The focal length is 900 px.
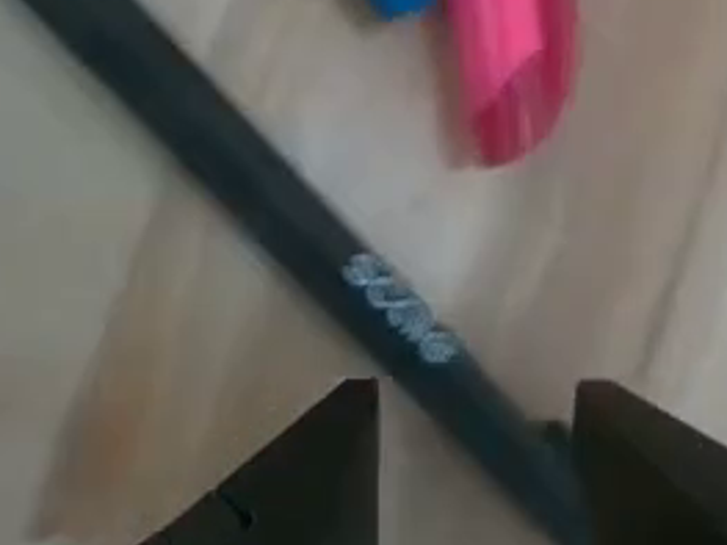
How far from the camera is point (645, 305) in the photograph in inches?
5.40

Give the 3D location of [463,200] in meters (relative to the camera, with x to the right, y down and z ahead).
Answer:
(0.014, -0.010, 0.127)

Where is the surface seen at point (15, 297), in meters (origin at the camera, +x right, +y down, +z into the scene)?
(-0.042, 0.003, 0.110)

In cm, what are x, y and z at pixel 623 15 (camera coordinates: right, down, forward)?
(3.9, -3.9, 13.3)

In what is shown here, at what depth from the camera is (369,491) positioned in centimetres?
9.0

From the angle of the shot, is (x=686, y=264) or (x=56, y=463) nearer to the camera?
(x=56, y=463)

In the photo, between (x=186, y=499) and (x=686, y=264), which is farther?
(x=686, y=264)

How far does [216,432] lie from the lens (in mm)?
118

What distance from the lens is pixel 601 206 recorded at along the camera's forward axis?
0.134 m

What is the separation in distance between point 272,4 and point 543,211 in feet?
0.158

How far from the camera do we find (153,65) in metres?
0.108

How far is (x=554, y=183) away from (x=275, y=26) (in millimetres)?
46

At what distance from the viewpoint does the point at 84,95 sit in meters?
0.111

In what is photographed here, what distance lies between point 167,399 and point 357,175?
39 millimetres

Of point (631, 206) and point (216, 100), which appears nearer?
point (216, 100)

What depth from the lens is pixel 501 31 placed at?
0.386ft

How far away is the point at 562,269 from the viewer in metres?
0.132

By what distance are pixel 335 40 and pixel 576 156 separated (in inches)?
1.56

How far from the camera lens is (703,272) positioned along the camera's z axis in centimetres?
14.0

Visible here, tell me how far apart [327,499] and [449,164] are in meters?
0.064
